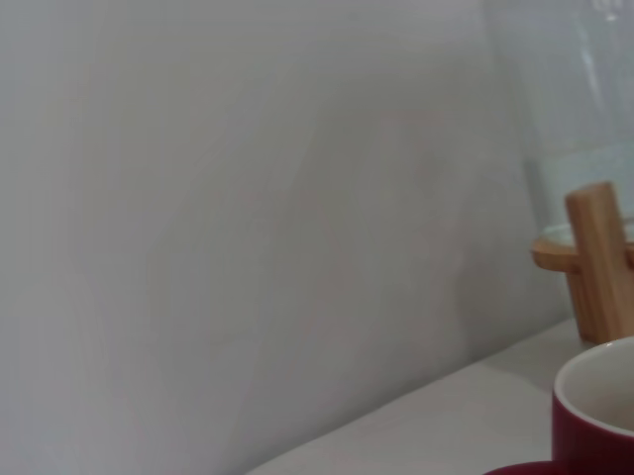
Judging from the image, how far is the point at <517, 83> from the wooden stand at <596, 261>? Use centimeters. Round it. 16 cm
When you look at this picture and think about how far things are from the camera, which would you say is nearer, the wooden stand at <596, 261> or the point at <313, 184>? the wooden stand at <596, 261>
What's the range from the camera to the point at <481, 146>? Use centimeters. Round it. 54 cm
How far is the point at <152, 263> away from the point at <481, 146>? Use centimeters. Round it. 31 cm
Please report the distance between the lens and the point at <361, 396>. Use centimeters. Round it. 47 cm
